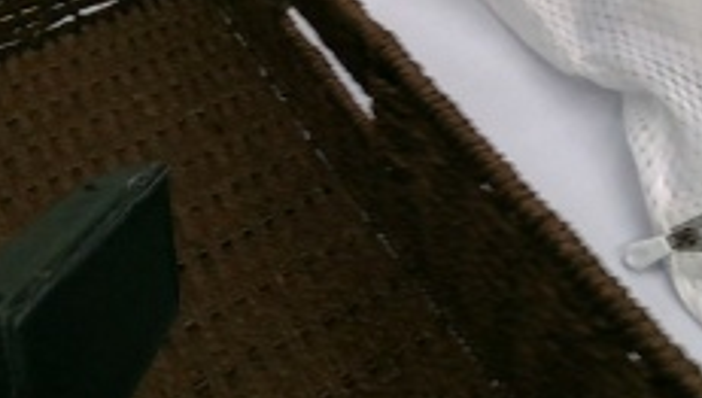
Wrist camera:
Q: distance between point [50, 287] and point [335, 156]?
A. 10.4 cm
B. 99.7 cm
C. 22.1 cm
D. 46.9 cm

C. 22.1 cm

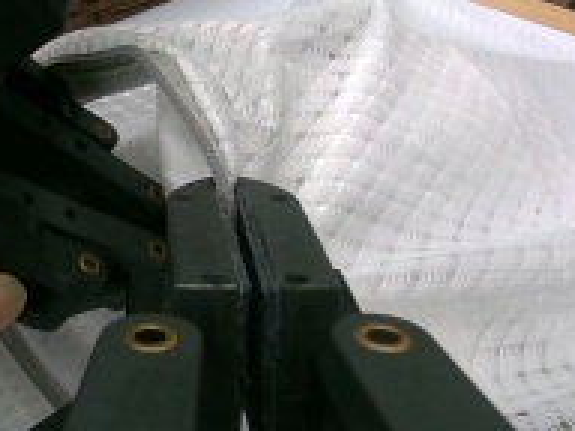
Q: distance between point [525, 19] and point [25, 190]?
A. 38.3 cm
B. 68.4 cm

A. 38.3 cm

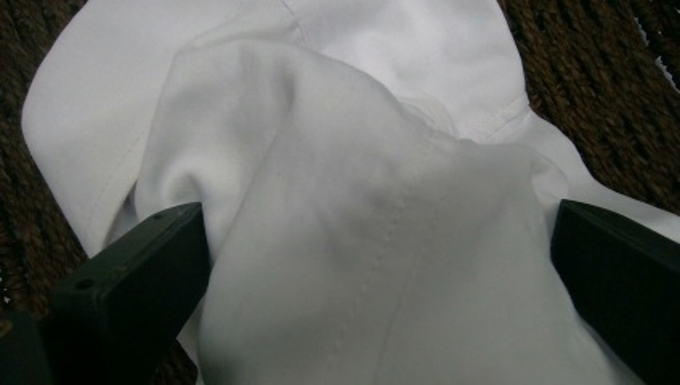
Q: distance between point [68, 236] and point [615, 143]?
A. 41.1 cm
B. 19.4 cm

B. 19.4 cm

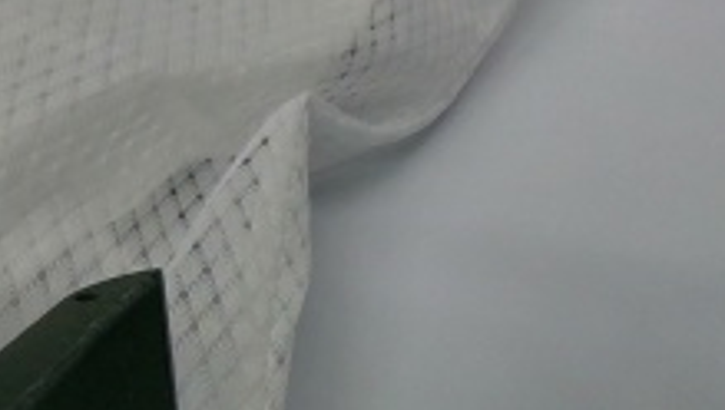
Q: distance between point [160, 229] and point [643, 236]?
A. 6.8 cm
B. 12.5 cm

B. 12.5 cm

